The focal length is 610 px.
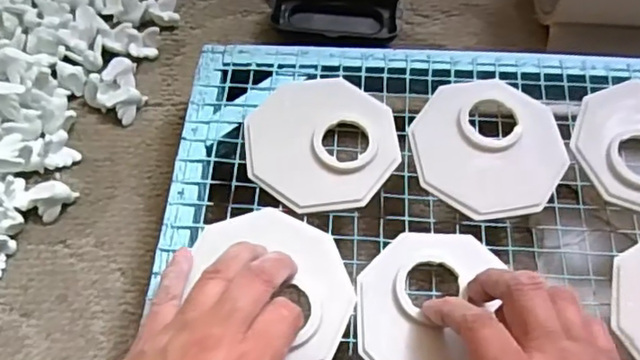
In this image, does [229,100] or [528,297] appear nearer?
[528,297]

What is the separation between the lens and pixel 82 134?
1.604 ft

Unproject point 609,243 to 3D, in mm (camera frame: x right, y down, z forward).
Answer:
(185, 40, 387)

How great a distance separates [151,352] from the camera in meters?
0.290

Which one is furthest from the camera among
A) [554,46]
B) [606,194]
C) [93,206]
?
[554,46]

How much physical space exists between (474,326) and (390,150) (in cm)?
14.1

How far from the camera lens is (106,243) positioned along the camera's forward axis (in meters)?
0.442

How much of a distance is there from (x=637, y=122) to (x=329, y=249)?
0.229 metres

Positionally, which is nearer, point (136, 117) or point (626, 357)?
point (626, 357)

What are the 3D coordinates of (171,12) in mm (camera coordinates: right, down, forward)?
(-131, -148, 534)

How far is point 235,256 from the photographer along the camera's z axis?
1.102ft

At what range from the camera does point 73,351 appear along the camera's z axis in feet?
1.337

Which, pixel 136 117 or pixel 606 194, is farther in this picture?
pixel 136 117

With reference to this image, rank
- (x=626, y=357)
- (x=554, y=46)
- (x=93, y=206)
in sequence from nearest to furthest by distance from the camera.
(x=626, y=357)
(x=93, y=206)
(x=554, y=46)

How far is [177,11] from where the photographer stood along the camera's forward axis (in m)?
0.548

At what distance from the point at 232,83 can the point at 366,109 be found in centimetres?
10.0

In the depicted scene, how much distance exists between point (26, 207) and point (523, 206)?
1.144 feet

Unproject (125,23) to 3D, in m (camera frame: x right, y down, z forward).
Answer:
(-0.168, -0.135, 0.523)

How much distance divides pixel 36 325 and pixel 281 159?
19.9cm

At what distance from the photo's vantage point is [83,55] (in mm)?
507

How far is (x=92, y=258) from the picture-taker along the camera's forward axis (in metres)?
0.437

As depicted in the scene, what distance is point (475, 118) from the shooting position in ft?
1.382

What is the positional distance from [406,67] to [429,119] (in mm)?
49
